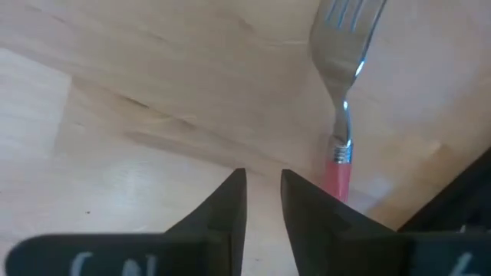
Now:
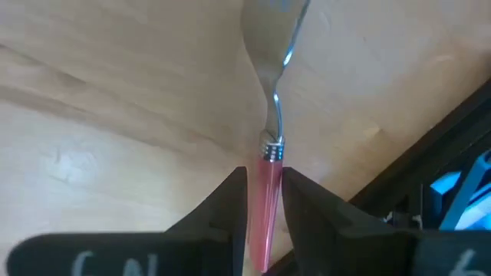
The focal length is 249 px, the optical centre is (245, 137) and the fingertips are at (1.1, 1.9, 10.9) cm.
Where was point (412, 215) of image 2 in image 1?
[487, 229]
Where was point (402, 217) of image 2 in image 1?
[475, 230]
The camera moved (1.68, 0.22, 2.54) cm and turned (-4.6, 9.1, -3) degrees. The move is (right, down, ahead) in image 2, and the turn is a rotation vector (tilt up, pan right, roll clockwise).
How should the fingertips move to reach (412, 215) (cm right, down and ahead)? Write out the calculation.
In image 1: (487, 229)
Lens distortion: small
Corrected for the turn = (487, 229) rotated by (4.6, -9.1, 3) degrees = (412, 207)
Parallax in y = 207 - 215 = -8 px, too small to triangulate
Depth ≈ 13.4 cm
Right of the camera ≈ 9.1 cm
Down from the camera ≈ 4.3 cm
Offset = (right, down, depth) - fingertips = (9.1, 4.3, 13.4) - (1.1, 1.9, 10.9) = (8.0, 2.4, 2.5) cm
Would closing now pinch that exact spot? no
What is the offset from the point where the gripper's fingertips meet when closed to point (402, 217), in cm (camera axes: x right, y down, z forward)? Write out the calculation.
In image 1: (475, 230)
Lens distortion: small
Corrected for the turn = (475, 230) rotated by (4.6, -9.1, 3) degrees = (402, 208)
Parallax in y = 208 - 217 = -9 px, too small to triangulate
Depth ≈ 13.7 cm
Right of the camera ≈ 8.8 cm
Down from the camera ≈ 4.4 cm
Offset = (right, down, depth) - fingertips = (8.8, 4.4, 13.7) - (1.1, 1.9, 10.9) = (7.7, 2.5, 2.8) cm
Would closing now pinch that exact spot? no
